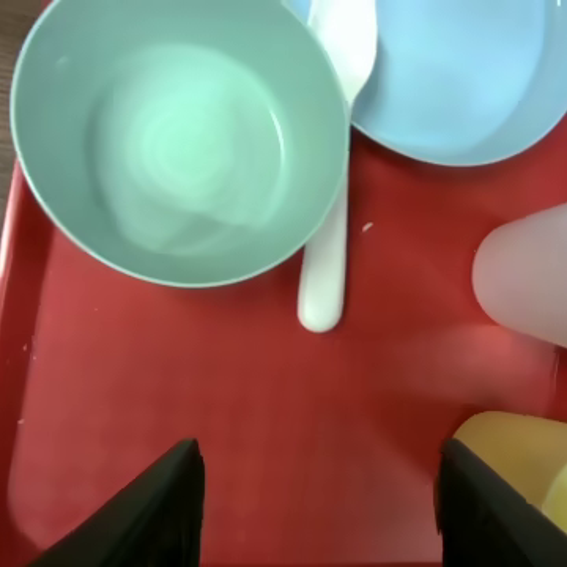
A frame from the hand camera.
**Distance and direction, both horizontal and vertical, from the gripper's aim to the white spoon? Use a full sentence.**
The sideways and vertical offset from the gripper's axis to the white spoon is 1.1cm to the right and 7.6cm up.

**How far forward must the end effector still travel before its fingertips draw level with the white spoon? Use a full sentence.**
Depth-wise, along the approach, the white spoon lies in front of the fingers by 17.6cm.

